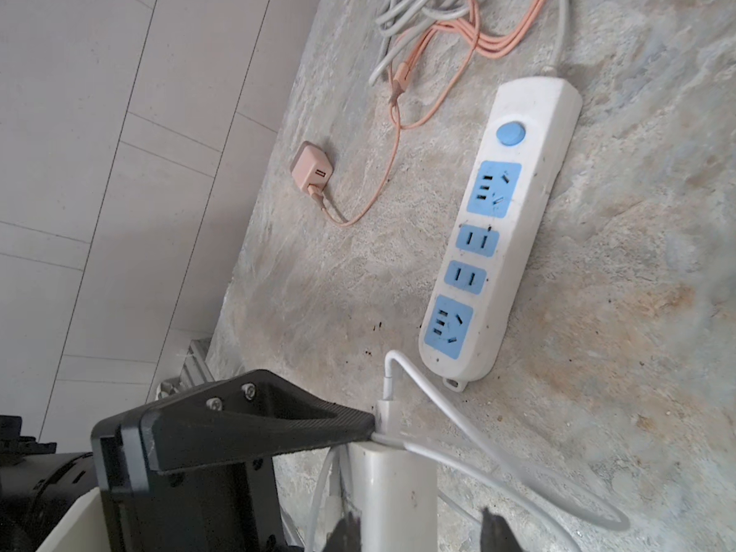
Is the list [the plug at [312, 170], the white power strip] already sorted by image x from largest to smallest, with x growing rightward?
no
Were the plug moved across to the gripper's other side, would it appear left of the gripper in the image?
no
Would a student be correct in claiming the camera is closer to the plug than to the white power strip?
no
